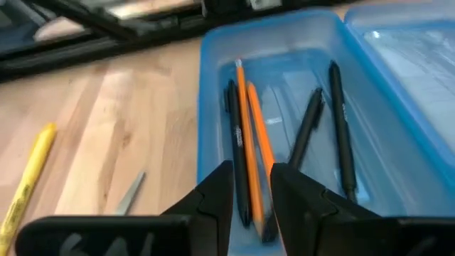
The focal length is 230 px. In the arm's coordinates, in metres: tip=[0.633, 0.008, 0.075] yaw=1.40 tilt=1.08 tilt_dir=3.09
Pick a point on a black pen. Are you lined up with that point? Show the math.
Black pen: at (232, 107)
Where the gripper would land, going straight down: (263, 212)
Gap right in the picture ≈ -0.018 m
Gap up in the picture ≈ 0.095 m
Picture right, in the arm's axes = (cos(yaw), sin(yaw)) = (cos(1.40), sin(1.40)) = (0.170, 0.985)
Picture up, in the arm's axes = (-sin(yaw), cos(yaw)) = (-0.985, 0.170)
Move = gap right · picture right + gap up · picture up = -0.018 · (0.170, 0.985) + 0.095 · (-0.985, 0.170) = (-0.097, -0.002) m
Target = tip + move = (0.633, 0.008) + (-0.097, -0.002) = (0.536, 0.006) m
Length of the move = √((-0.097)² + (-0.002)²) = 0.097 m
Lined up (within 0.02 m)? 0.097 ≥ 0.02, so no
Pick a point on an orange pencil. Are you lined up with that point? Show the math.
Orange pencil: at (253, 174)
Where the gripper would land, going straight down: (263, 212)
Gap right in the picture ≈ -0.005 m
Gap up in the picture ≈ 0.028 m
Picture right, in the arm's axes = (cos(yaw), sin(yaw)) = (cos(1.40), sin(1.40)) = (0.170, 0.985)
Picture up, in the arm's axes = (-sin(yaw), cos(yaw)) = (-0.985, 0.170)
Move = gap right · picture right + gap up · picture up = -0.005 · (0.170, 0.985) + 0.028 · (-0.985, 0.170) = (-0.028, 0.000) m
Target = tip + move = (0.633, 0.008) + (-0.028, 0.000) = (0.605, 0.008) m
Length of the move = √((-0.028)² + 0.000²) = 0.028 m
Lined up (within 0.02 m)? 0.028 ≥ 0.02, so no
